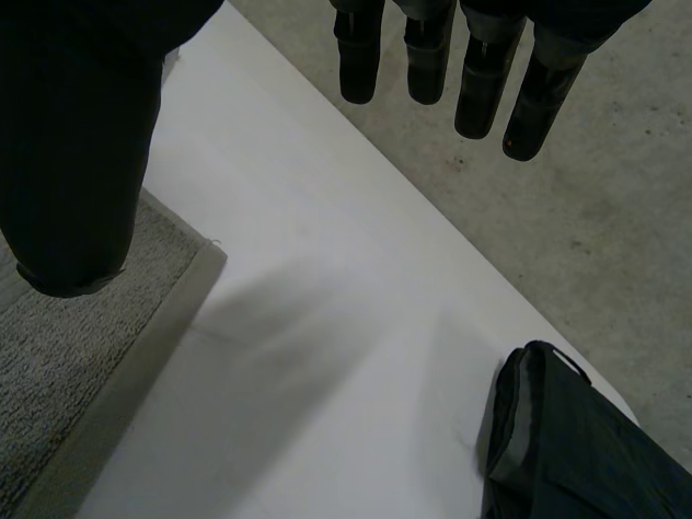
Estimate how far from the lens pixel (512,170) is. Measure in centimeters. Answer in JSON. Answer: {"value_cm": 62.2}
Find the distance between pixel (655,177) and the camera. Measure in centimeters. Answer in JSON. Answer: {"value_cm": 54.8}
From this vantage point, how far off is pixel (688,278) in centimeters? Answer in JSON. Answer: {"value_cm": 55.9}
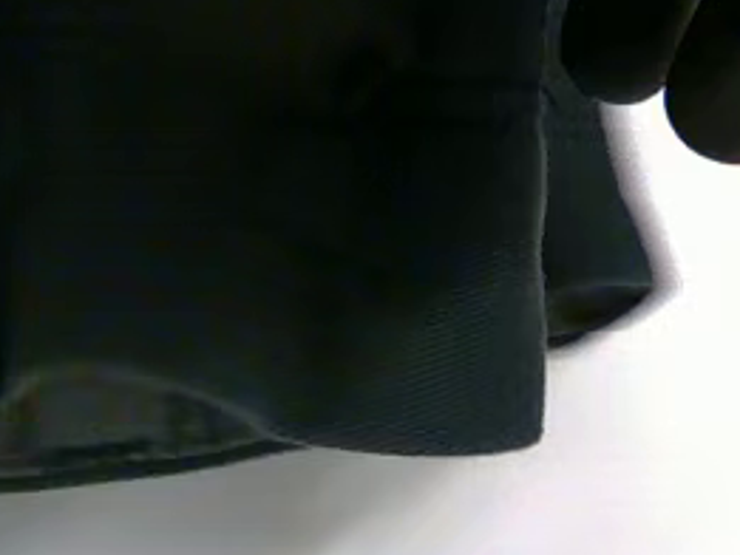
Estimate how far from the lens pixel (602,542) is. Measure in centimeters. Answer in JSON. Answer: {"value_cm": 25.0}
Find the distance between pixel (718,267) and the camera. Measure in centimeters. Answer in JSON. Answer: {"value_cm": 30.5}
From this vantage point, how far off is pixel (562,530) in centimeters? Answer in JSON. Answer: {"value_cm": 24.6}
